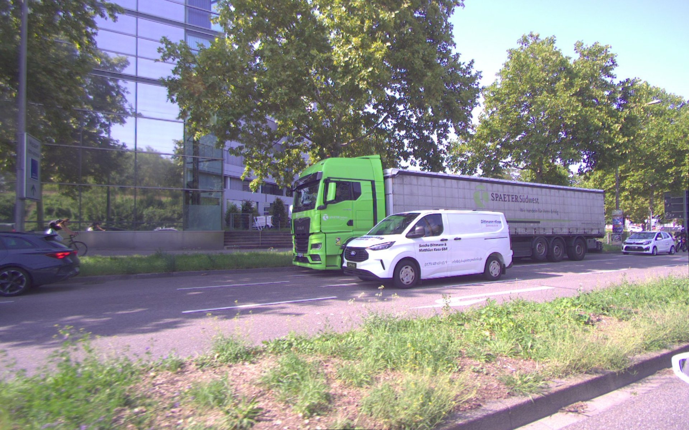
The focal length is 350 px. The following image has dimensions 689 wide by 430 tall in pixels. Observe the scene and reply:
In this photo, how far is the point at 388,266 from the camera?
8434mm

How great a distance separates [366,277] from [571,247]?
41.6ft

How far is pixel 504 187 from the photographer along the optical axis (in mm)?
15016

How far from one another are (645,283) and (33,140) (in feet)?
55.0

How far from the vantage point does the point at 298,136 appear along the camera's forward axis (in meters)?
15.3

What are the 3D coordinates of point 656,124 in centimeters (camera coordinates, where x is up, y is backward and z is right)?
(706, -2791, 2444)

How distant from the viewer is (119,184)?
19984 millimetres

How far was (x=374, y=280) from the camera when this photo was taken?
31.6 feet

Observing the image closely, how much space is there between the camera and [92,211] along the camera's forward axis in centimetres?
1943

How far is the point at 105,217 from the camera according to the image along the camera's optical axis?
19.7 metres

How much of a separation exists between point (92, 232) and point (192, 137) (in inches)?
343

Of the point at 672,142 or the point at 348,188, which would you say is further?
the point at 672,142

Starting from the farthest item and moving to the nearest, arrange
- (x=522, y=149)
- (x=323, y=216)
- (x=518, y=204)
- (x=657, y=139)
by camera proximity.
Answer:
(x=657, y=139) → (x=522, y=149) → (x=518, y=204) → (x=323, y=216)

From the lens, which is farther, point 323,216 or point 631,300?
point 323,216

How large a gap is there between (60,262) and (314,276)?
6273mm

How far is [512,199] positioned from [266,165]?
1169 centimetres

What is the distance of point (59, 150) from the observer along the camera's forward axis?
83.2 ft

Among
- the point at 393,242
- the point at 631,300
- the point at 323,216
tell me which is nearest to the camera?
the point at 631,300

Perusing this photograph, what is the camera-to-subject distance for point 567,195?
17.2 m

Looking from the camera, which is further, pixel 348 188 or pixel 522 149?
pixel 522 149

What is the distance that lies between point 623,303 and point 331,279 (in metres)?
6.38

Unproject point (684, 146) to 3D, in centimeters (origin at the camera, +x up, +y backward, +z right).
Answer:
(538, -2770, 2644)

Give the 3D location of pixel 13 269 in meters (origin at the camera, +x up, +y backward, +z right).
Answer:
(-1.12, -7.90, -7.46)
